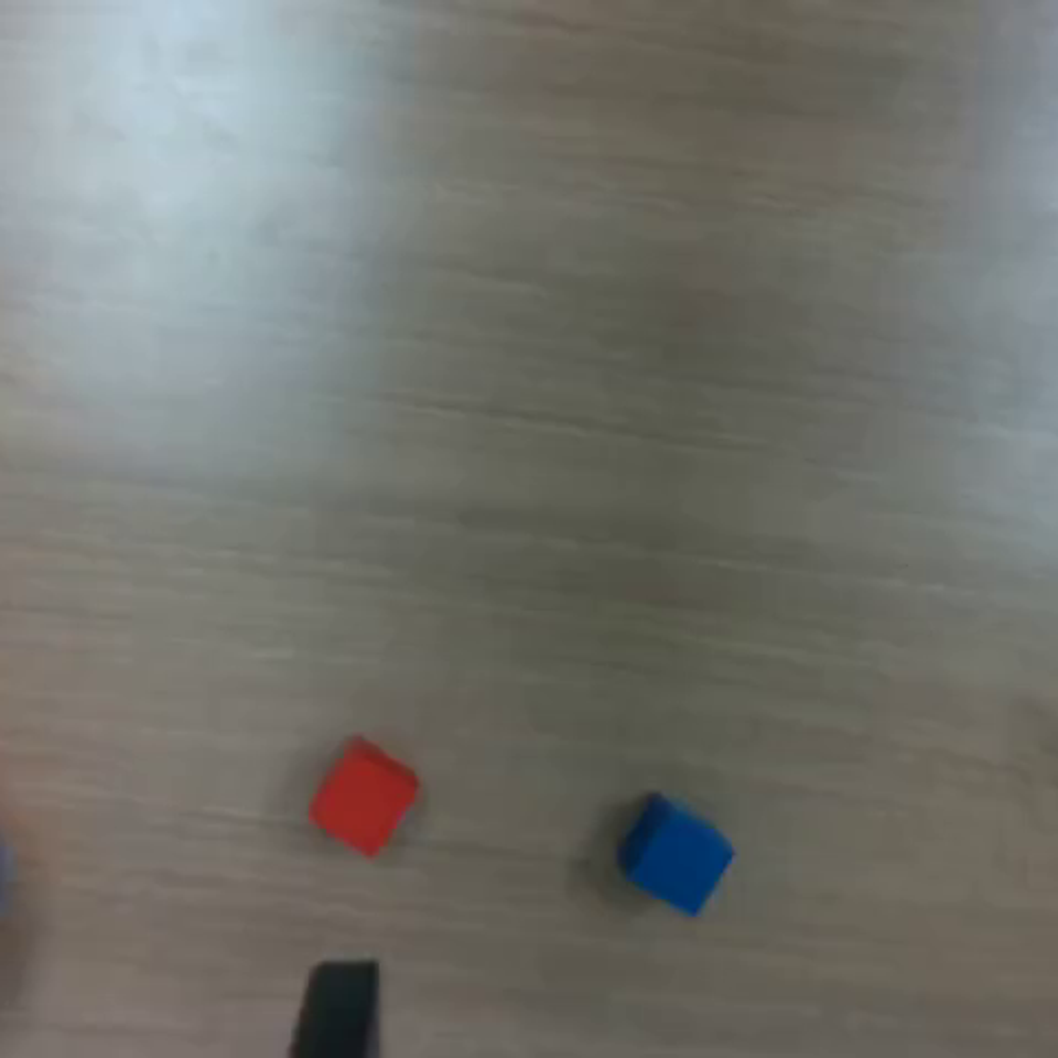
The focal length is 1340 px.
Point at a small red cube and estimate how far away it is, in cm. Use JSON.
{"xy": [364, 799], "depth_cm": 41.8}
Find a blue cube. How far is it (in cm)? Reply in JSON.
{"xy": [673, 854], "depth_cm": 42.4}
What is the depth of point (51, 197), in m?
0.430
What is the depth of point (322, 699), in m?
0.442
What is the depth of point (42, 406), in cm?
43.3
